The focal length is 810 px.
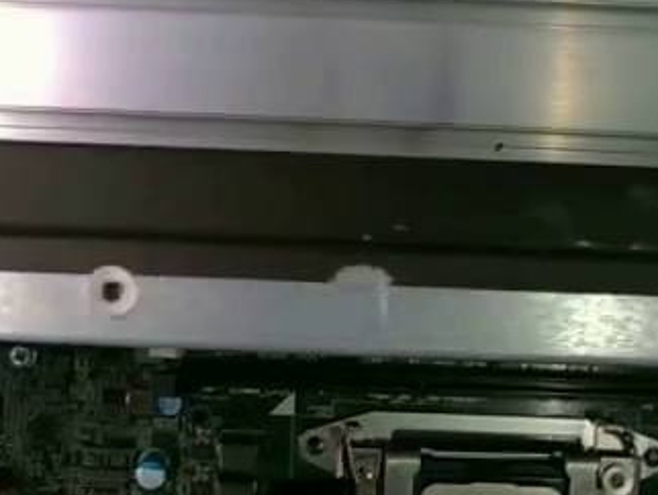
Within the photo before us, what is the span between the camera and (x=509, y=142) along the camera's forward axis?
24.9 centimetres

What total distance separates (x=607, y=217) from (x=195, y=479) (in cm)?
17.7

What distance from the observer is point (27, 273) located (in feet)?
0.240

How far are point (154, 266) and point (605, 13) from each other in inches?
8.49

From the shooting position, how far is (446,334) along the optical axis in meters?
0.078

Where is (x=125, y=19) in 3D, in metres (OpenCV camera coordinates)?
(-0.061, -0.068, 0.235)

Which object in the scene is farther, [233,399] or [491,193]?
[233,399]

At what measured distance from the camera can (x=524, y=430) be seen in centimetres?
23.4

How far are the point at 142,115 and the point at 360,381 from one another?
100mm

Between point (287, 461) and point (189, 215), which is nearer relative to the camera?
point (189, 215)

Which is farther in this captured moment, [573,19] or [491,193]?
[573,19]

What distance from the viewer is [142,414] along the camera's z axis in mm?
225

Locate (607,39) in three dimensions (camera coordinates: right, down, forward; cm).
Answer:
(8.5, -6.3, 25.1)

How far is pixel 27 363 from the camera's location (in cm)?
22.1

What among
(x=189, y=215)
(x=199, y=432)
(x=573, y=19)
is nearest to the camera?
(x=189, y=215)

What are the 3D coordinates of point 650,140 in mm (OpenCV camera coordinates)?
(97, -33, 253)

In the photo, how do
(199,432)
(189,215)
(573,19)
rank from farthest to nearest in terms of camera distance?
1. (573,19)
2. (199,432)
3. (189,215)

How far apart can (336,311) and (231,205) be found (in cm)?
1.4

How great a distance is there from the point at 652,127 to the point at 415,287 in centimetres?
20.2

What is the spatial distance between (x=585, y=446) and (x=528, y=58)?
0.114m

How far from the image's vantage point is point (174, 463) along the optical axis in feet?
0.745

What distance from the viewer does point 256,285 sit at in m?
0.075

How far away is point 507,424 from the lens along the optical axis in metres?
0.233
